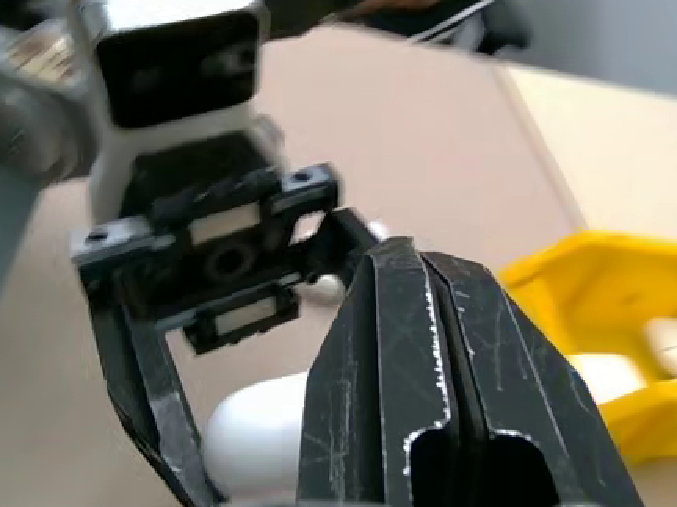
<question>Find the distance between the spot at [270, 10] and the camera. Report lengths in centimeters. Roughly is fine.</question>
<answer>Somewhere near 16 cm.</answer>
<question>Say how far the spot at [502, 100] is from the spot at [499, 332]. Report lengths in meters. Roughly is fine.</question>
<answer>About 0.61 m, straight-line.</answer>
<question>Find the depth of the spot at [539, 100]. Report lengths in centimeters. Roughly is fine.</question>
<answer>Depth: 65 cm.</answer>
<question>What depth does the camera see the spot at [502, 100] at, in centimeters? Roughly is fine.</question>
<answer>I'd estimate 63 cm.</answer>
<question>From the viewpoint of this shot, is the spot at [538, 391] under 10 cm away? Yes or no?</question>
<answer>Yes</answer>
